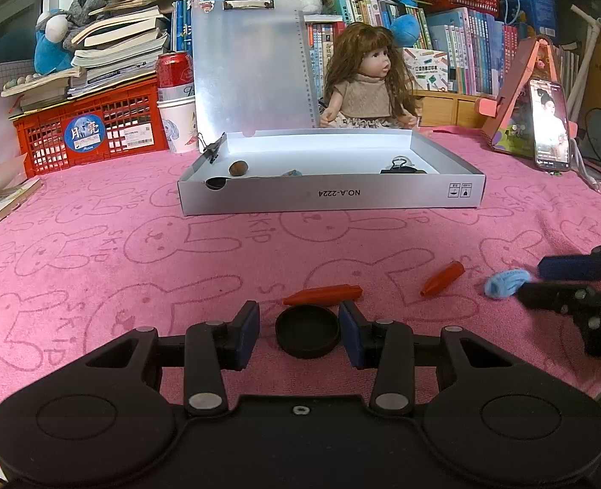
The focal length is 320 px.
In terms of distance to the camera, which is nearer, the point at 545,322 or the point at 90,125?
the point at 545,322

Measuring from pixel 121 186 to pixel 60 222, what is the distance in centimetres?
10.8

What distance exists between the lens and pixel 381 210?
286mm

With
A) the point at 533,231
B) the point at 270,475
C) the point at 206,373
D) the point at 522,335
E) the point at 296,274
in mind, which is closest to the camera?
the point at 270,475

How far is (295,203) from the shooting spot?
0.284 meters

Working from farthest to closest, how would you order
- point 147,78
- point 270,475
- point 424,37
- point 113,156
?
1. point 424,37
2. point 113,156
3. point 147,78
4. point 270,475

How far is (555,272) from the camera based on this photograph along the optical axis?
0.178m

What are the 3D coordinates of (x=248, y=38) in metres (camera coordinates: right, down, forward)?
(-0.098, -0.386, 0.504)

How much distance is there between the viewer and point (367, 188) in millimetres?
278

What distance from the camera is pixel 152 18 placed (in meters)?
0.424

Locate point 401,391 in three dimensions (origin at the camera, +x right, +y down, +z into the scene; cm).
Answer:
(2.3, 3.3, 6.4)

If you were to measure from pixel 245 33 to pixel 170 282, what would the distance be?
517 millimetres

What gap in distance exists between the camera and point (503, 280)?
0.173m

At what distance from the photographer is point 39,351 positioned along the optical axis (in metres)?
0.140

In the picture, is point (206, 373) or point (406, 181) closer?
point (206, 373)

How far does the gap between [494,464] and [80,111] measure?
0.724 m

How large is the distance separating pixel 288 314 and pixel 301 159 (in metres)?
0.299

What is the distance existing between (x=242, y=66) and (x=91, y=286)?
1.578 feet

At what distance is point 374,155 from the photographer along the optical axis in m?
0.440

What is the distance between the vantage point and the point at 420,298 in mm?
185

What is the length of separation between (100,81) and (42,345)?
52.9 cm

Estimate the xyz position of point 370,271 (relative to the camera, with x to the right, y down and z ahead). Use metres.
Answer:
(0.047, 0.018, 0.212)

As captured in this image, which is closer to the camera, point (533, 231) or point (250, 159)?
point (533, 231)
